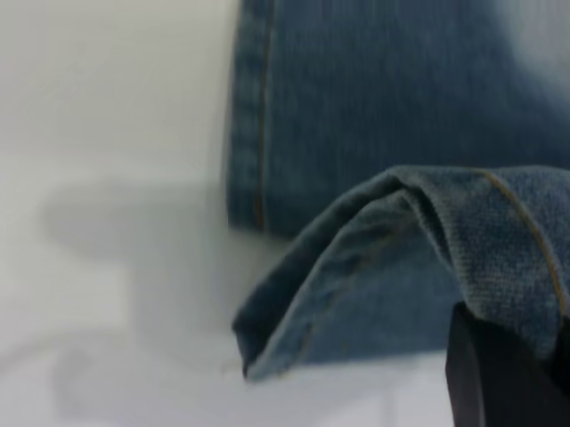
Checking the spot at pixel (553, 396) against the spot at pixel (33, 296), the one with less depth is the spot at pixel (553, 396).
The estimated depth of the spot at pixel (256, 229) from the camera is 23.1 centimetres.
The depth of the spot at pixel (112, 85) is 22.5 centimetres.
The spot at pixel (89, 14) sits 22.8 centimetres from the camera.
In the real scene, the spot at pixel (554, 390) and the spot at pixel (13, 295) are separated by 19.0 centimetres, point to point.
